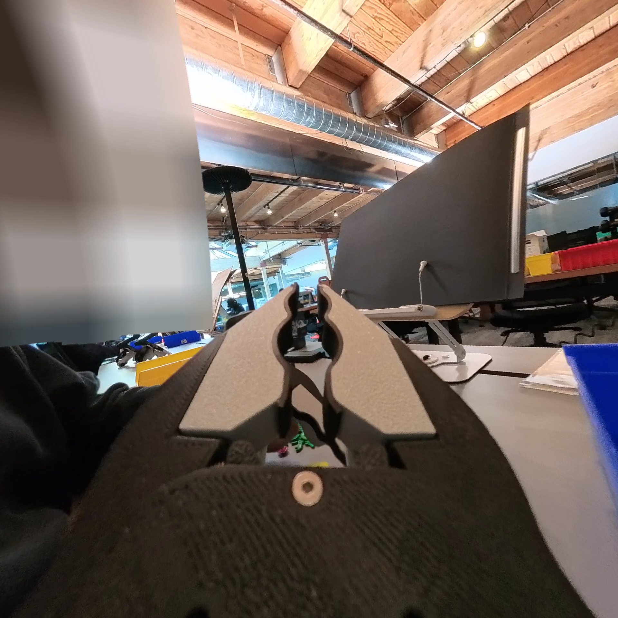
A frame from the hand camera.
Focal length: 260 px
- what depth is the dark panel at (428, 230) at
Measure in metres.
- ~0.473 metres
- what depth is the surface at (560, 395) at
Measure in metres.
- ~0.349 metres
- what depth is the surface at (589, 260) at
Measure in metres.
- ~1.201 metres
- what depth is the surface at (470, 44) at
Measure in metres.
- ~3.093 metres
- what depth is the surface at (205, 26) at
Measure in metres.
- ~2.304 metres
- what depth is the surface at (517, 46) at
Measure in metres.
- ~3.088 metres
